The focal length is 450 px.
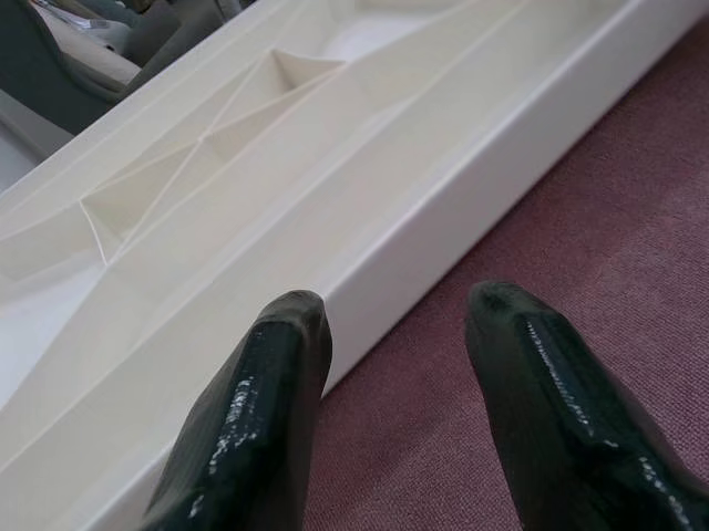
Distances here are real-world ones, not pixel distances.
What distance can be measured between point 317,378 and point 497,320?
0.034 m

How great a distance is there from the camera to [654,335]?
0.443 feet

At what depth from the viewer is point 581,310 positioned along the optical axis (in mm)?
146

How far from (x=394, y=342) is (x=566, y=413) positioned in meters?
0.097

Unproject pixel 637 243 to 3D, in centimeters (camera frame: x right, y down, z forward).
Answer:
(9.4, -0.6, 15.2)

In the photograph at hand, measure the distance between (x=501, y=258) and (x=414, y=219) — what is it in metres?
0.039

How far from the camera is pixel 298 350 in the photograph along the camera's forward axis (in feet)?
0.227

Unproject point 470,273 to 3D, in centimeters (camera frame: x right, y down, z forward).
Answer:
(3.9, 0.4, 16.3)

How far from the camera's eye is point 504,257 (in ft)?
0.534

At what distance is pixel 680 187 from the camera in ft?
0.515

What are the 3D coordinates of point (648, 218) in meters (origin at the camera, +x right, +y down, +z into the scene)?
(0.099, -0.015, 0.155)

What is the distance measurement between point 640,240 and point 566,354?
0.109 m

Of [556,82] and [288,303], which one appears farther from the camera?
[556,82]

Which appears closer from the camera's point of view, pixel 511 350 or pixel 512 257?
pixel 511 350

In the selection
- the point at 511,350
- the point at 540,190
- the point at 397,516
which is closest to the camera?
the point at 511,350

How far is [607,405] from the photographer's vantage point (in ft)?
0.199

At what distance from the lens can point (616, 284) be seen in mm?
147

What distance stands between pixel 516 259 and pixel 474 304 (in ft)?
0.252

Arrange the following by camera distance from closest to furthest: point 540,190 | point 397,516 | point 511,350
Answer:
point 511,350 < point 397,516 < point 540,190

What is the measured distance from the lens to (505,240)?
0.545 feet

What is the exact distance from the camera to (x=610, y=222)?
15.9 cm

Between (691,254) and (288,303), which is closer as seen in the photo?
(288,303)
